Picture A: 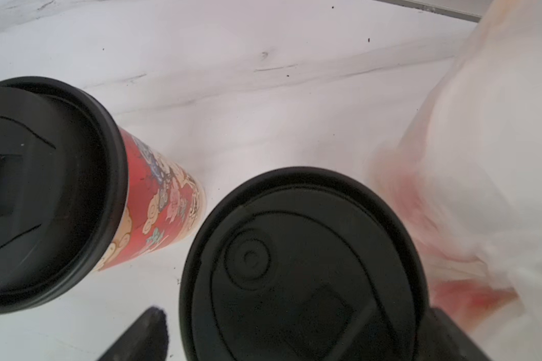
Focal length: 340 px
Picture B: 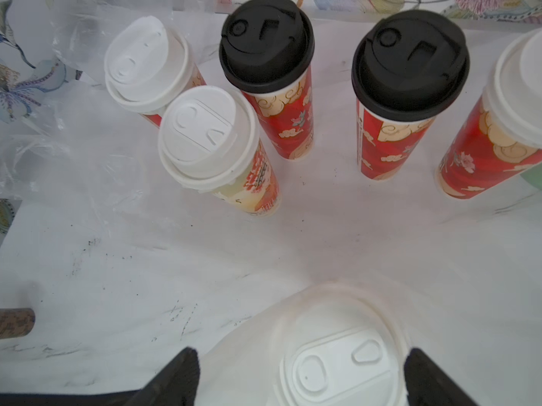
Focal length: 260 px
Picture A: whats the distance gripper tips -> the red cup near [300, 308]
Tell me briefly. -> approx 1.5 cm
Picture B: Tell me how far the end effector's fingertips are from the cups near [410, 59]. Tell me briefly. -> Looks like 20.8 cm.
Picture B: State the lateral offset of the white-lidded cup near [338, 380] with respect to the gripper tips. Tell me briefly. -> Probably 2.2 cm right.
